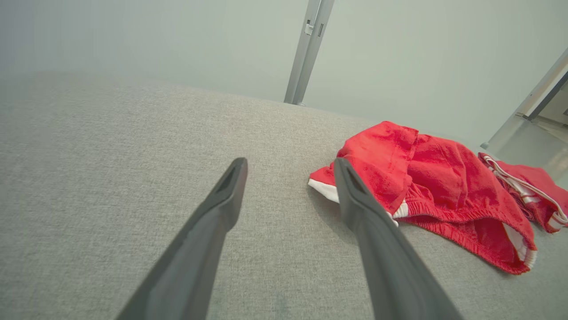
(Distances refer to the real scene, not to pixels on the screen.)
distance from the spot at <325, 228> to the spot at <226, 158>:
137mm
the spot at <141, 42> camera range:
609mm
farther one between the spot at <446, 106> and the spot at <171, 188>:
the spot at <446, 106>
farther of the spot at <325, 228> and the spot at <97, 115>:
the spot at <97, 115>
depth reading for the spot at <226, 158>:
257mm
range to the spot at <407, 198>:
220mm
